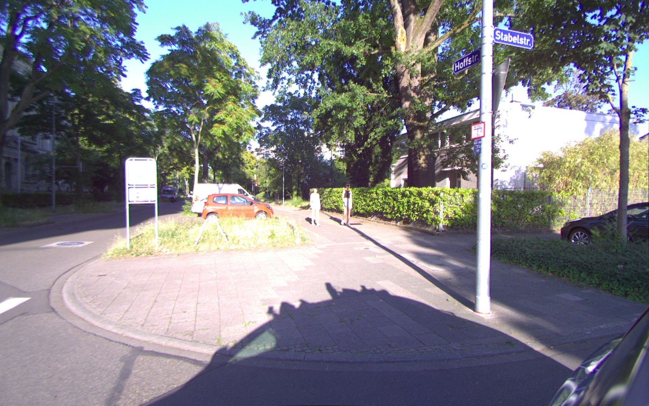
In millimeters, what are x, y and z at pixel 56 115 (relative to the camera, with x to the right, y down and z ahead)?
(-18571, -5688, 23668)

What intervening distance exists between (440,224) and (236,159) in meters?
51.6

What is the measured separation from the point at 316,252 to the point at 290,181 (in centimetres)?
3750

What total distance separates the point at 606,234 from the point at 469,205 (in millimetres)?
4018

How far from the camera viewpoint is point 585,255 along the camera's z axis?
6.42 metres

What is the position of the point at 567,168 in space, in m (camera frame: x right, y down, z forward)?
(9.78, -1.16, 13.31)

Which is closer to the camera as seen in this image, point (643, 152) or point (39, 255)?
point (39, 255)

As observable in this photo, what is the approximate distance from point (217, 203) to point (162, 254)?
8.00m

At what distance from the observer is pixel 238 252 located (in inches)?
331

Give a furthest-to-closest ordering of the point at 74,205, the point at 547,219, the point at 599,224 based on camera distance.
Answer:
the point at 74,205 > the point at 547,219 > the point at 599,224

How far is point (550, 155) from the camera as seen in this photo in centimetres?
1427

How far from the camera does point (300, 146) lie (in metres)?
37.6

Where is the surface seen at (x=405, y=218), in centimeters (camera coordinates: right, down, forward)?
(363, 80, 1423)

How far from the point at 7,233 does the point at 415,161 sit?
54.9ft

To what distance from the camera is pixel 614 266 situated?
19.1 feet

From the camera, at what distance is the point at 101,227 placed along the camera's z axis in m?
14.6

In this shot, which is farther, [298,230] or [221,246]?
[298,230]

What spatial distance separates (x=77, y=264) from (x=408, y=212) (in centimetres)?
1071

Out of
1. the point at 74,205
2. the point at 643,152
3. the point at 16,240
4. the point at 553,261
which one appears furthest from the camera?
the point at 74,205

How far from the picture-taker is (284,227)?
1156 centimetres

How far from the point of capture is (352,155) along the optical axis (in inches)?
965

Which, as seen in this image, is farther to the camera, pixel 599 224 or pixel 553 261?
pixel 599 224

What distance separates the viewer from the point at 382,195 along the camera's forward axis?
49.5ft
